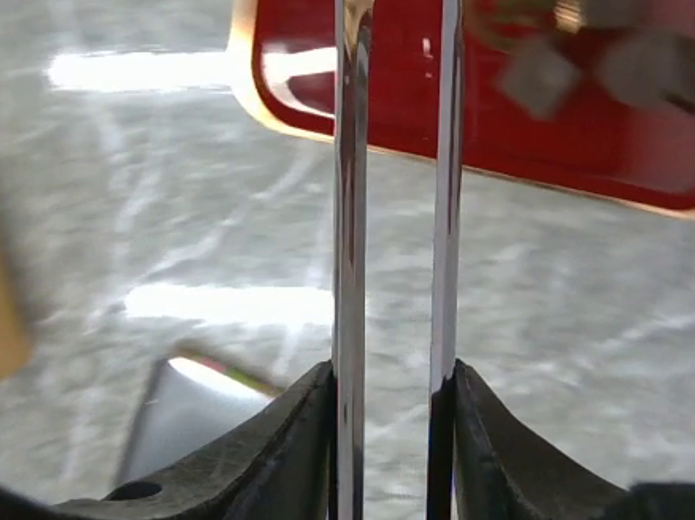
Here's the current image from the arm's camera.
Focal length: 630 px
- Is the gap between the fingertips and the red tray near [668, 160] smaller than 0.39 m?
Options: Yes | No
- Yes
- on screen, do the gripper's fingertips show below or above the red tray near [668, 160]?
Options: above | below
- below
